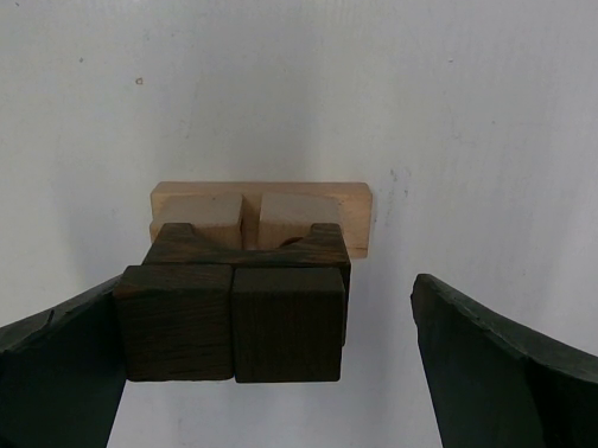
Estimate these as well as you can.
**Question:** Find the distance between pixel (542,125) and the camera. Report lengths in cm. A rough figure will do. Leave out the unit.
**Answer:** 19

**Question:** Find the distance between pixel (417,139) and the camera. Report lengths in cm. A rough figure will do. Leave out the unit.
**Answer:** 19

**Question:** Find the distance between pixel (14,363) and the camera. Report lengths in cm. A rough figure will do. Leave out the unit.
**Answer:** 8

